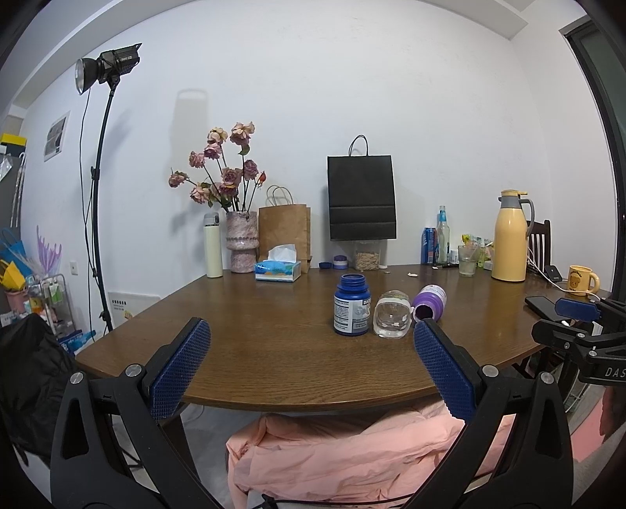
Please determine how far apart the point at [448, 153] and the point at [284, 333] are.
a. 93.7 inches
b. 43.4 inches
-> b. 43.4 inches
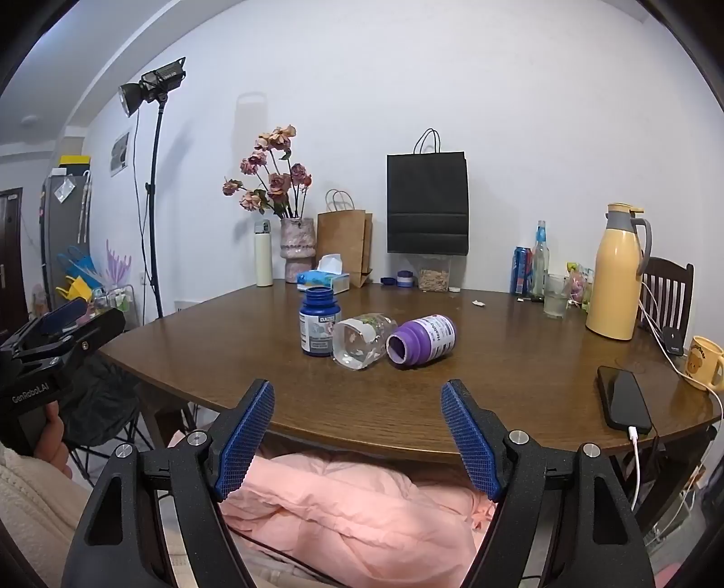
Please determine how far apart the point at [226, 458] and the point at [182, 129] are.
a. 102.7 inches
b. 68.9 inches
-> b. 68.9 inches
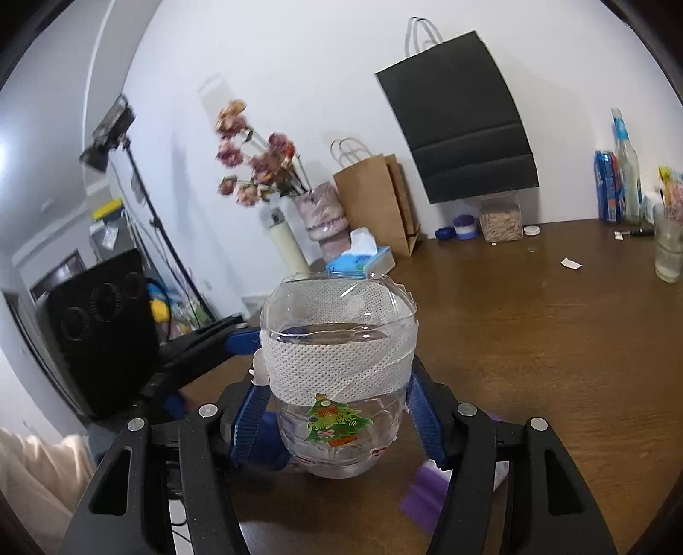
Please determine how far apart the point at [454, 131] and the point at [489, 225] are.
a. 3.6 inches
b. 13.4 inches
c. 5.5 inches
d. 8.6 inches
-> d. 8.6 inches
